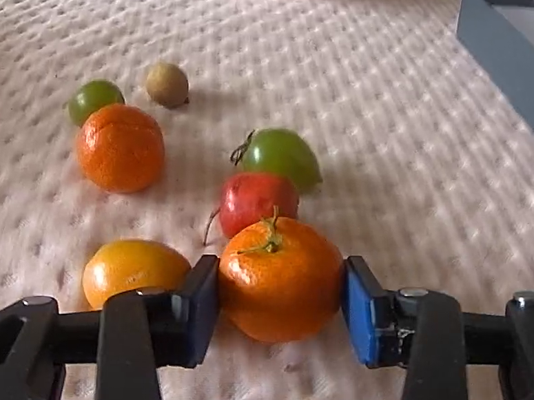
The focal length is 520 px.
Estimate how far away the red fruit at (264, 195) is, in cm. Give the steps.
Real size: about 3.0 cm
Endpoints: (217, 210), (295, 186)
Apparent size = sqrt((295 - 217)^2 + (210 - 186)^2) = 82 px
Distance from the camera = focal length * real size / apparent size = 520 * 3.0 / 82 = 19.0 cm
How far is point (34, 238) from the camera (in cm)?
18.9
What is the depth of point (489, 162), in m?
0.246
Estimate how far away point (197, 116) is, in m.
0.264
